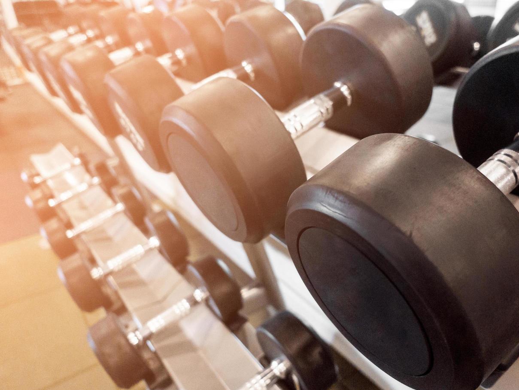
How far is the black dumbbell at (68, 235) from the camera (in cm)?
130.4
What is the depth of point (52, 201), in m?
1.485
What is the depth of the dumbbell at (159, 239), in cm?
109.1
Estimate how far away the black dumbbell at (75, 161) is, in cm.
162.4
